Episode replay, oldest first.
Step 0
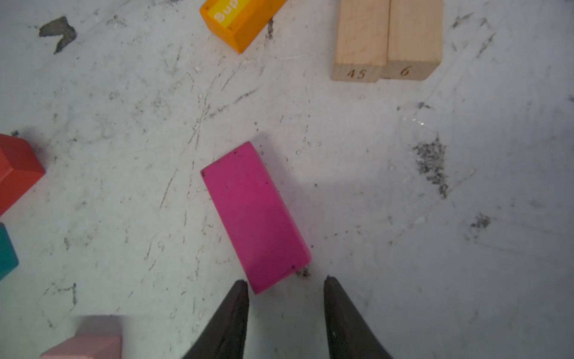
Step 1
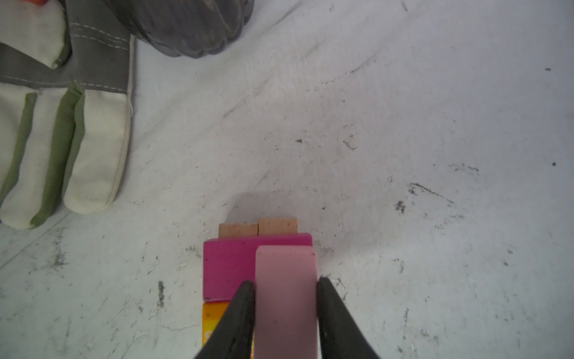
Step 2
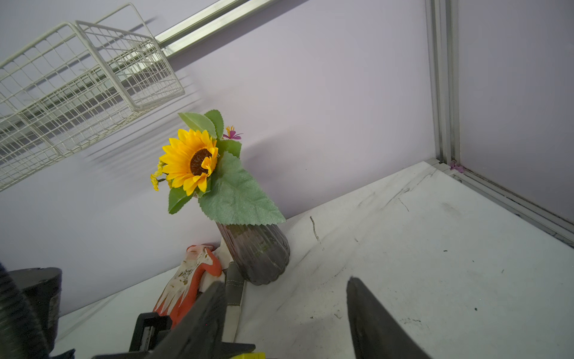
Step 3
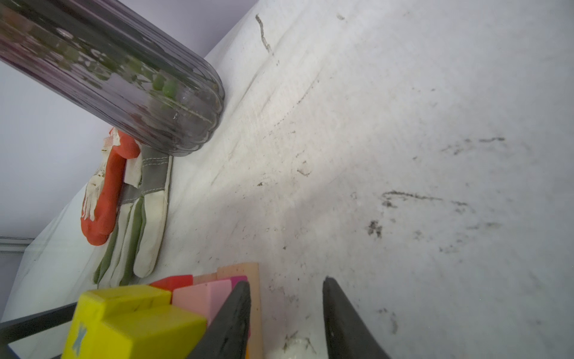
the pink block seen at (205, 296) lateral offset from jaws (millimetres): left: 35
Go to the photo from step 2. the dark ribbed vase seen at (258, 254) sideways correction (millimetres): left: 39
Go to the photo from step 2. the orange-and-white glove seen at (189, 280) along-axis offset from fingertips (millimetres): 214
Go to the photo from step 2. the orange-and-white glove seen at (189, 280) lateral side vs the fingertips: left
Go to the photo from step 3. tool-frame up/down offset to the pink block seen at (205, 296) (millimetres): down: 3
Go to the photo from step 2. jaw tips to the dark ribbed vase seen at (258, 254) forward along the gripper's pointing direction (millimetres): 181
